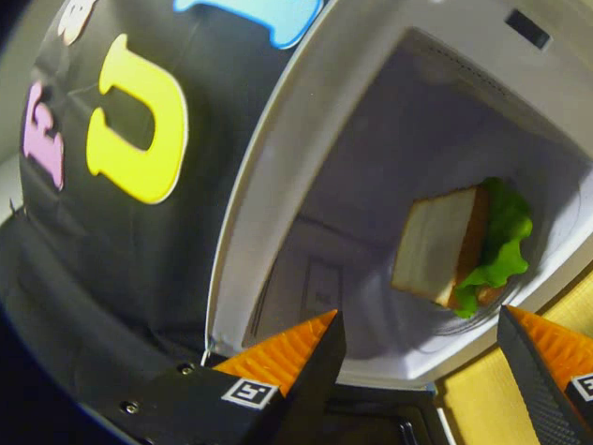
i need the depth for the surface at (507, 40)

I'd say 2.9 inches.

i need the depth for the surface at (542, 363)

I'd say 2.7 inches.

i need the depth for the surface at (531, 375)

I'd say 2.8 inches.

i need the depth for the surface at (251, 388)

I'd say 3.3 inches.

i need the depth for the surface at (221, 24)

I'd say 14.4 inches.

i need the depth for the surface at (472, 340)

I'd say 8.0 inches.

